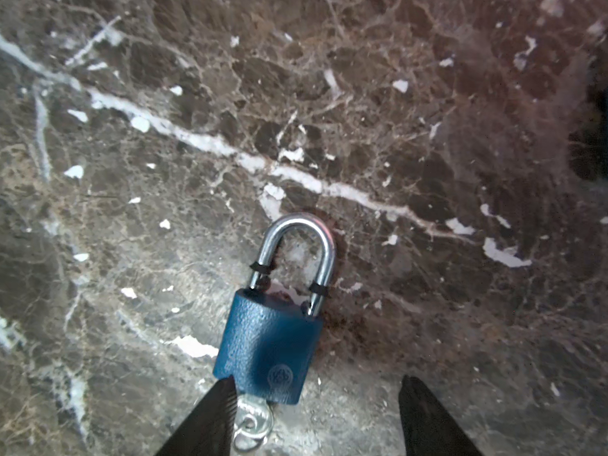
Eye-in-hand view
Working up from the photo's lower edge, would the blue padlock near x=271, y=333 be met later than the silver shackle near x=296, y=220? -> no
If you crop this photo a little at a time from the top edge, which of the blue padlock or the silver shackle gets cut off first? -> the silver shackle
